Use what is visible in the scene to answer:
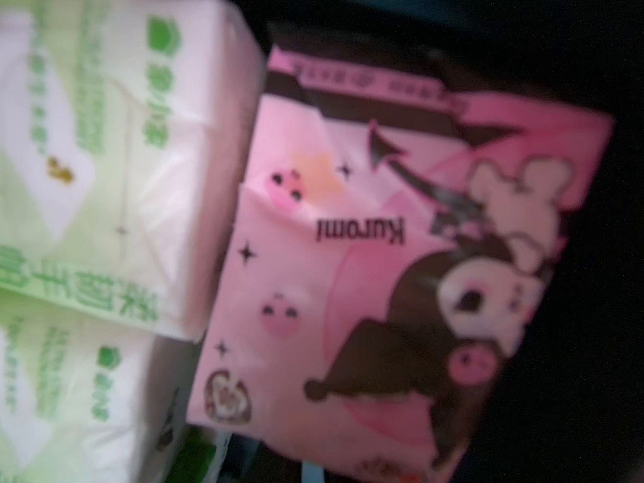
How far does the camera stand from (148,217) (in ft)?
0.13

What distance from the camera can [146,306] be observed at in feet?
0.15

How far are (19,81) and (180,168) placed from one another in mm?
27

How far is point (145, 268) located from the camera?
0.04 meters

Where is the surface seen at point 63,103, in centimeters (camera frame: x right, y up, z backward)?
(-3.8, 1.9, -3.7)

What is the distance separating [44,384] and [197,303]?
37 mm

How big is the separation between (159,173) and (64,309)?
0.111 ft

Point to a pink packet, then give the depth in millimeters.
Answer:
(387,272), 47 millimeters

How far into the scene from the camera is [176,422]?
70 millimetres

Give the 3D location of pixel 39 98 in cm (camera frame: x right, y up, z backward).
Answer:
(-4.2, 2.0, -3.8)

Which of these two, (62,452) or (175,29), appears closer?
(175,29)

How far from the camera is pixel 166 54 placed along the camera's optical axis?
0.116 feet

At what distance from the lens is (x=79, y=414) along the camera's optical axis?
5.3 centimetres

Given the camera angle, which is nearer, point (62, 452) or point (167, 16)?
point (167, 16)

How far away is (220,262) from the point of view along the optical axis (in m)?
0.05

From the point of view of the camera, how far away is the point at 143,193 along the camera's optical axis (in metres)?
0.04
